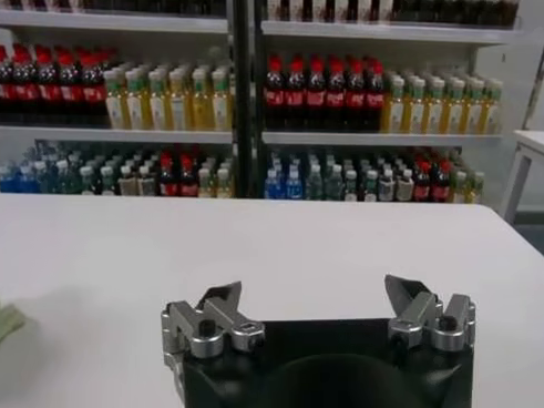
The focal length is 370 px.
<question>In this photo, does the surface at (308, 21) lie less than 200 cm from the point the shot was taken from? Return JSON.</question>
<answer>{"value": true}</answer>
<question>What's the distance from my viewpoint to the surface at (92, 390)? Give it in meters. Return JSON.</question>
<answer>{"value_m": 0.317}</answer>
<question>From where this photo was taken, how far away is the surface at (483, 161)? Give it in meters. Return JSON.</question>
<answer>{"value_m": 1.525}</answer>
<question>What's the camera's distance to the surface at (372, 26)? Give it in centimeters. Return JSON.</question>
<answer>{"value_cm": 119.0}</answer>
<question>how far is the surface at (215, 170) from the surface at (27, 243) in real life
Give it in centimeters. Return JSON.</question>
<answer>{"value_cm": 97.1}</answer>
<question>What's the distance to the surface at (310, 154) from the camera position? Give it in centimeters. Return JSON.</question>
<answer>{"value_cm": 150.2}</answer>
